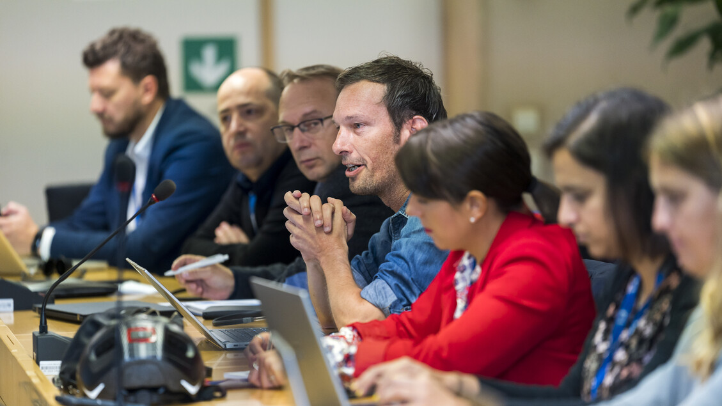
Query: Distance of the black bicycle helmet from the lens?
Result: The distance between the lens and the black bicycle helmet is 1.75 metres.
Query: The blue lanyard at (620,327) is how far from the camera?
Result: In this image, the depth of the blue lanyard at (620,327) is roughly 1.60 metres.
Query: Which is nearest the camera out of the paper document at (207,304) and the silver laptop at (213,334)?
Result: In the comparison between the paper document at (207,304) and the silver laptop at (213,334), the closer to the camera is the silver laptop.
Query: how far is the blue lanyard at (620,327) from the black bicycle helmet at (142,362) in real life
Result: Measured point to point, the black bicycle helmet at (142,362) and the blue lanyard at (620,327) are 0.65 metres apart.
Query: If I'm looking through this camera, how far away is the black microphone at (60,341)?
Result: The estimated depth of the black microphone at (60,341) from the camera is 2.08 metres.
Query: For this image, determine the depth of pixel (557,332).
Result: Measured from the camera, pixel (557,332) is 1.73 metres away.
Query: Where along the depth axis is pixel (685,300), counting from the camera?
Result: The distance from the camera to pixel (685,300) comes out to 1.51 metres.
